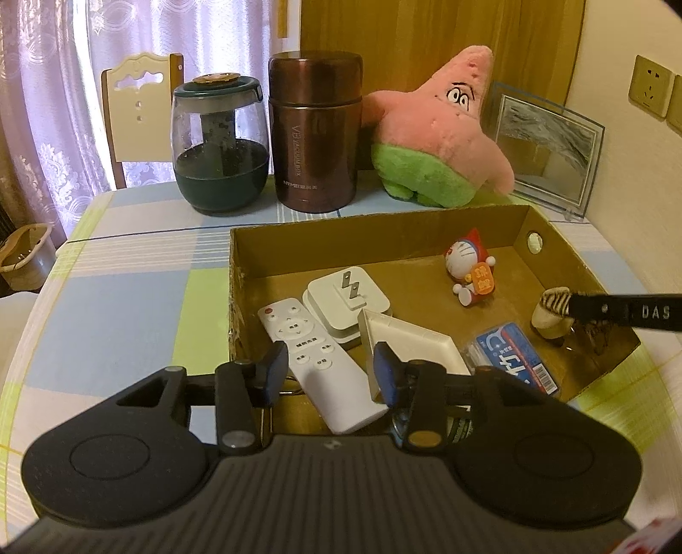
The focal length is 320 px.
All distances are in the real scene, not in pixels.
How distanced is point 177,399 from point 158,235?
0.331 metres

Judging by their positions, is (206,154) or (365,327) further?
(206,154)

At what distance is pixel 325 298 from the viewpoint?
255 millimetres

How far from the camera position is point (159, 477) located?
0.043 m

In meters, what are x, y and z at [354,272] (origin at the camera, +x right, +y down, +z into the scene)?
(0.019, 0.001, 0.277)

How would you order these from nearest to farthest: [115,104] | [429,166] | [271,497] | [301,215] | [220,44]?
[271,497] → [429,166] → [301,215] → [115,104] → [220,44]

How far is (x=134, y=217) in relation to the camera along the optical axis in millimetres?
371

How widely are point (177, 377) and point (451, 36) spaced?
500 millimetres

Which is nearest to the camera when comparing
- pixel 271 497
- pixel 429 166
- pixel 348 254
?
pixel 271 497

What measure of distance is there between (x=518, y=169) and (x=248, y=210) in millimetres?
424

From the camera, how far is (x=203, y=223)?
368 mm

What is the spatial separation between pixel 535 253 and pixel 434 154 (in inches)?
6.64

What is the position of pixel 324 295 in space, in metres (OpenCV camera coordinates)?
(-0.006, 0.020, 0.258)

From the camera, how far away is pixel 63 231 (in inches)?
48.43

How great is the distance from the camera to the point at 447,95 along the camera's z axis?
1.145 feet

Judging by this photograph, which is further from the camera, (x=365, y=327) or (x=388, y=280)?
(x=388, y=280)

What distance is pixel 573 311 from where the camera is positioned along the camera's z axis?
0.180 m

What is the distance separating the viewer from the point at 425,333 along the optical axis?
9.01 inches

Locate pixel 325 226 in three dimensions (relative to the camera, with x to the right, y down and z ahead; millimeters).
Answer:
(-6, -40, 284)

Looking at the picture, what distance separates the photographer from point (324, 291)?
25.9 centimetres

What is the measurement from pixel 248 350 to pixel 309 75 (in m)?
0.272

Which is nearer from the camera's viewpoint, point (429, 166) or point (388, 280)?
point (388, 280)

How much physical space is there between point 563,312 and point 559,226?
30.8 cm
